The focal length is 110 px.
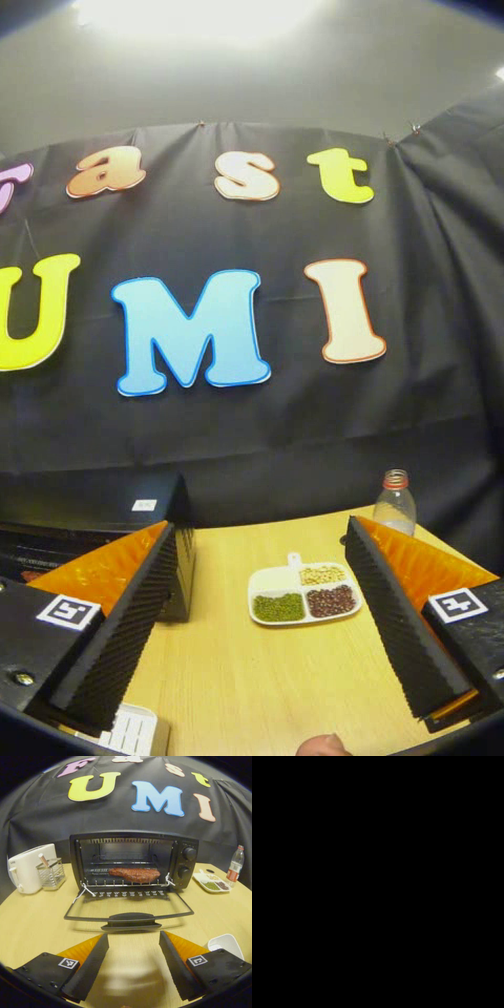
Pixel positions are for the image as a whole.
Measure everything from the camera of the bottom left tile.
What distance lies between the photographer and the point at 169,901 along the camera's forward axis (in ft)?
1.017

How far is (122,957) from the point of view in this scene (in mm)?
163

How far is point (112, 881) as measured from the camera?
0.336 meters

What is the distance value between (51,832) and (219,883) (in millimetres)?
979

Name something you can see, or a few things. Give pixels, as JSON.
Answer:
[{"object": "table", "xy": [28, 923]}, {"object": "electric oven", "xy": [133, 861]}, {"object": "glass door", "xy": [129, 910]}, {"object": "wire rack", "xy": [124, 882]}, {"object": "white tray", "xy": [226, 945]}]

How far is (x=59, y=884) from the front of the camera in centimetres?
39.3

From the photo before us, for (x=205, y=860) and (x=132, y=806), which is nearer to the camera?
(x=132, y=806)

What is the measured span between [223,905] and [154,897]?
26.2 cm

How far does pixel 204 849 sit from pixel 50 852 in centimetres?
97.7

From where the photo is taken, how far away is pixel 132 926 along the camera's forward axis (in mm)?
212

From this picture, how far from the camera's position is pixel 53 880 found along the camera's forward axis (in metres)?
0.366

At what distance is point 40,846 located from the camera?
0.418 meters

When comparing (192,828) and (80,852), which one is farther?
(192,828)

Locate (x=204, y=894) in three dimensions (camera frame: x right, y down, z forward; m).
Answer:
(0.294, 0.052, 0.343)

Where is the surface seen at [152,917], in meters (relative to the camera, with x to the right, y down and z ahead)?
(0.054, 0.083, 0.213)

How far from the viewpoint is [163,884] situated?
33.2 centimetres

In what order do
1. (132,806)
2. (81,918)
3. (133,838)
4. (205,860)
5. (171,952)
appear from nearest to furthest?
(171,952) → (81,918) → (133,838) → (132,806) → (205,860)

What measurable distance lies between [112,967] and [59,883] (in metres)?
0.391
